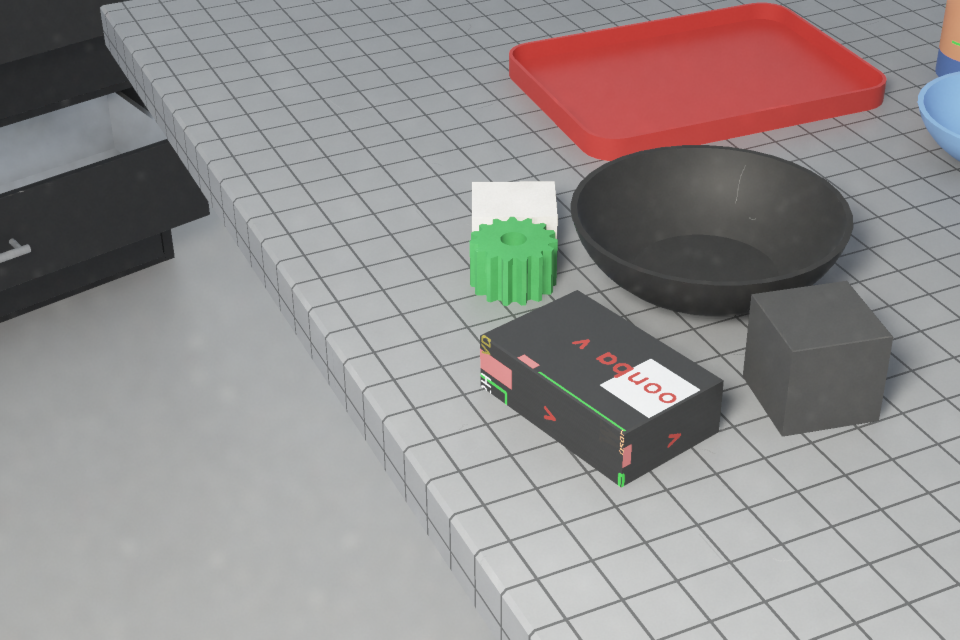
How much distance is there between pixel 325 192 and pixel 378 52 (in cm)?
17.4

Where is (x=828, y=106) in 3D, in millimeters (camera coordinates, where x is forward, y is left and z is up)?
(856, -192, 118)

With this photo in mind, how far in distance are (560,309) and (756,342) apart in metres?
0.083

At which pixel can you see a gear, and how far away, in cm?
[513,261], 69.7 cm

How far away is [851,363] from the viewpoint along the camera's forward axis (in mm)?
612

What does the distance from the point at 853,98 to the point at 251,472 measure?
4.166 feet

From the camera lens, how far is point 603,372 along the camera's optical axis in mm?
616

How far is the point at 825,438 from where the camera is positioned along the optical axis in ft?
2.048

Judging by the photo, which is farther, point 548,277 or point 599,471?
point 548,277

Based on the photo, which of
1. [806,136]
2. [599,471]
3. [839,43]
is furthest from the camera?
[839,43]

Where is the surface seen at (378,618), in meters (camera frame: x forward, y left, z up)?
(1.766, 0.116, -0.340)

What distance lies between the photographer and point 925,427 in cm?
63.0

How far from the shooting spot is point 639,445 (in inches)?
23.38

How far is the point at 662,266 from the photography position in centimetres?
72.6

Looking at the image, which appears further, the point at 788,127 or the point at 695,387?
the point at 788,127

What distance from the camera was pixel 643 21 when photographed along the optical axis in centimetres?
97.5

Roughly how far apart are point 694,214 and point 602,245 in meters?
0.060

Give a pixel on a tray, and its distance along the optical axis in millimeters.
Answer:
(693,79), 897 millimeters

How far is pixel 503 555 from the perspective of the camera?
0.568 m
